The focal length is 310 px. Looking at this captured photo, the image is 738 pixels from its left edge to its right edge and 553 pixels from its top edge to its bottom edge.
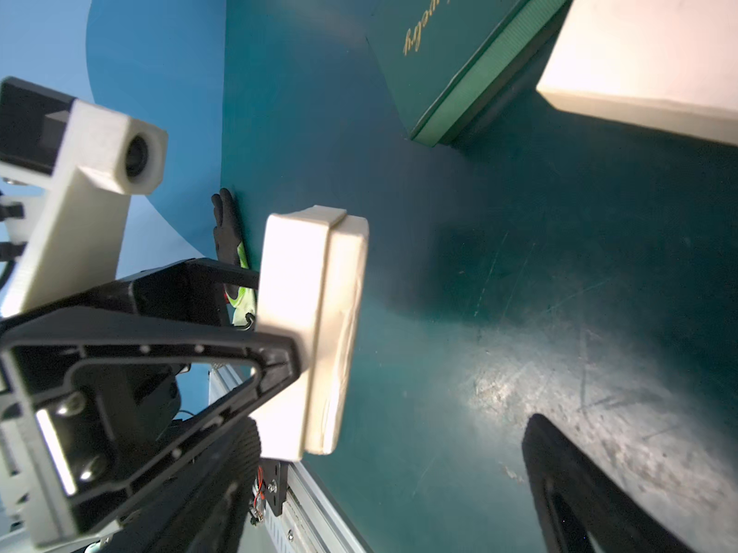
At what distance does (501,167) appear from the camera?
15.5 centimetres

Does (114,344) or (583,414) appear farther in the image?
(583,414)

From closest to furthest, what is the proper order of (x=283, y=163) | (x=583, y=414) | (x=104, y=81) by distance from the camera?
1. (x=583, y=414)
2. (x=283, y=163)
3. (x=104, y=81)

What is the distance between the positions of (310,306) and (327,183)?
199 mm

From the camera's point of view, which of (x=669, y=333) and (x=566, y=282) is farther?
(x=566, y=282)

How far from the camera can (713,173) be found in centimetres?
9.7

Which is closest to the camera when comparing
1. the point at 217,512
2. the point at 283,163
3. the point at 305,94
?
the point at 217,512

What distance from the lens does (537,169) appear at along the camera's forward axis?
0.462 ft

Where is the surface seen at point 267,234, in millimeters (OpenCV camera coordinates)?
(-35, -14, 109)

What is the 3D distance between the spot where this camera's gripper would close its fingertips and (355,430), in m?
0.18

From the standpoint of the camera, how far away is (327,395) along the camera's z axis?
0.12 metres

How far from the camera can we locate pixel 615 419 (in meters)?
0.12

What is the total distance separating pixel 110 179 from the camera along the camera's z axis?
130 mm

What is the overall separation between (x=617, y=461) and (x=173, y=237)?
2.270ft

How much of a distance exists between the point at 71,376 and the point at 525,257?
17.5 centimetres

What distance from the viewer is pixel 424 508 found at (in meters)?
0.20

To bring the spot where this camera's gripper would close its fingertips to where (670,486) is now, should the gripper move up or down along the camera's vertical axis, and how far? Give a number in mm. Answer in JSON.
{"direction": "down", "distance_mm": 22}

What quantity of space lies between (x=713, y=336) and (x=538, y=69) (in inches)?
4.81

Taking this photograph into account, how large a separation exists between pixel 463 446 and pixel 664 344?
0.358 feet

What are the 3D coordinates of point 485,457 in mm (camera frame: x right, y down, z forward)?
(63, 90, 166)

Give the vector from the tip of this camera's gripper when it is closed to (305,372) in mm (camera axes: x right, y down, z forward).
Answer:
(-29, -15, 22)

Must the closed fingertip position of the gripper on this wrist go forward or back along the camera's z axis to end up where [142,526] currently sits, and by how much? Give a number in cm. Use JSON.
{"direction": "back", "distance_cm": 3.3}

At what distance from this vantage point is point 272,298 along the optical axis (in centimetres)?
11.4

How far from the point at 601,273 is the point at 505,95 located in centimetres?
9.4

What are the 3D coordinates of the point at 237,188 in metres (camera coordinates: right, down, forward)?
(-0.213, -0.134, 0.511)

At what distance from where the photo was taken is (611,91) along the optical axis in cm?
9.2
